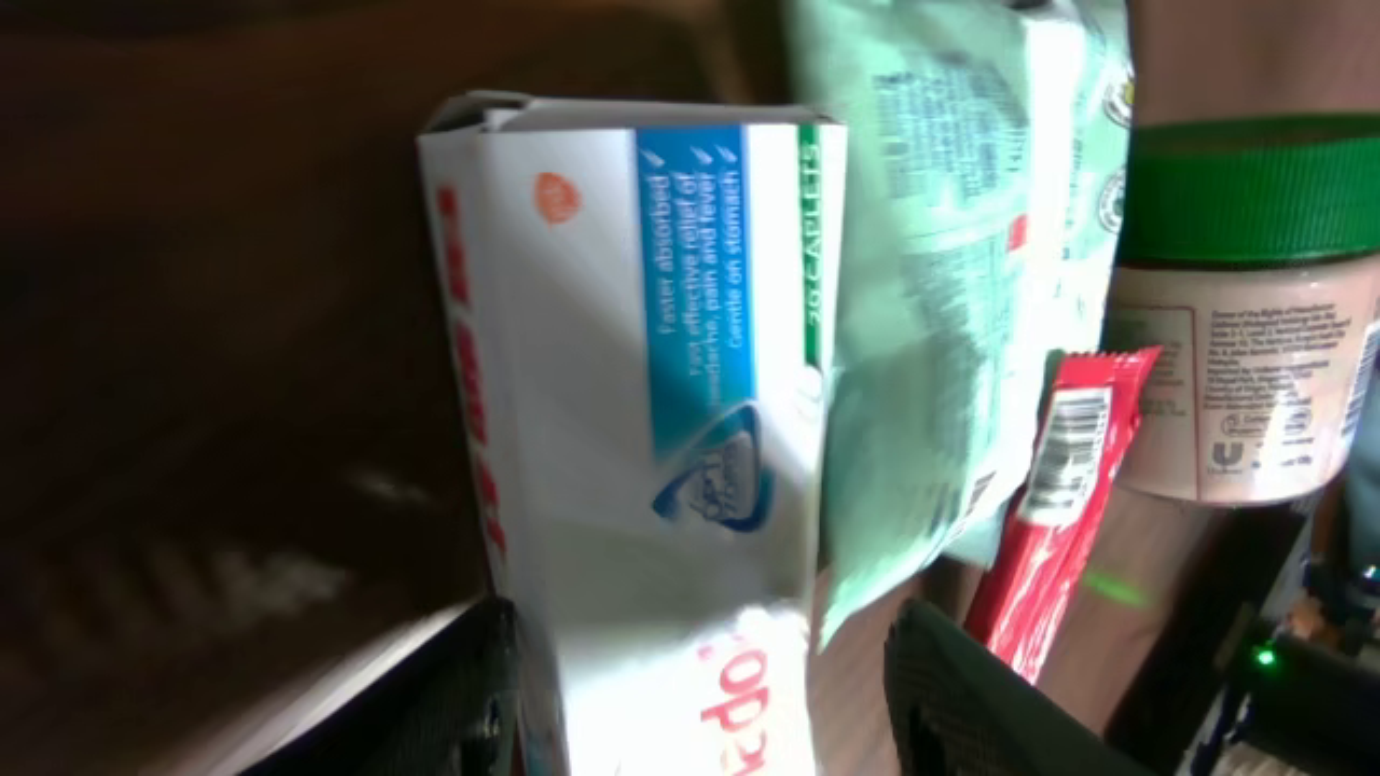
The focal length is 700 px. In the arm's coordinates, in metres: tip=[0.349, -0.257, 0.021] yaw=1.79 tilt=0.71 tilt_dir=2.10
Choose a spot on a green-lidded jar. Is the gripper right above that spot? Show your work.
Green-lidded jar: pixel (1247, 257)
Going straight down, the gripper lands at: (687, 636)
Offset right in the picture ~ 0.131 m
Offset up in the picture ~ 0.048 m
Picture right, in the arm's axes = (cos(yaw), sin(yaw)) = (cos(1.79), sin(1.79)) = (-0.217, 0.976)
Picture up, in the arm's axes = (-sin(yaw), cos(yaw)) = (-0.976, -0.217)
Move = offset right * picture right + offset up * picture up = 0.131 * (-0.217, 0.976) + 0.048 * (-0.976, -0.217) = (-0.075, 0.117) m
Goal = tip + move = (0.349, -0.257) + (-0.075, 0.117) = (0.274, -0.140) m
Distance to move = sqrt((-0.075)**2 + 0.117**2) = 0.139 m
Lined up (within 0.02 m)? 0.139 >= 0.02, so no
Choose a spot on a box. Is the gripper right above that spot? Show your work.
Box: pixel (635, 216)
Going straight down, the gripper lands at: (687, 636)
Offset right in the picture ~ -0.011 m
Offset up in the picture ~ 0.056 m
Picture right, in the arm's axes = (cos(yaw), sin(yaw)) = (cos(1.79), sin(1.79)) = (-0.217, 0.976)
Picture up, in the arm's axes = (-sin(yaw), cos(yaw)) = (-0.976, -0.217)
Move = offset right * picture right + offset up * picture up = -0.011 * (-0.217, 0.976) + 0.056 * (-0.976, -0.217) = (-0.052, -0.023) m
Goal = tip + move = (0.349, -0.257) + (-0.052, -0.023) = (0.297, -0.280) m
Distance to move = sqrt((-0.052)**2 + (-0.023)**2) = 0.057 m
Lined up (within 0.02 m)? 0.057 >= 0.02, so no
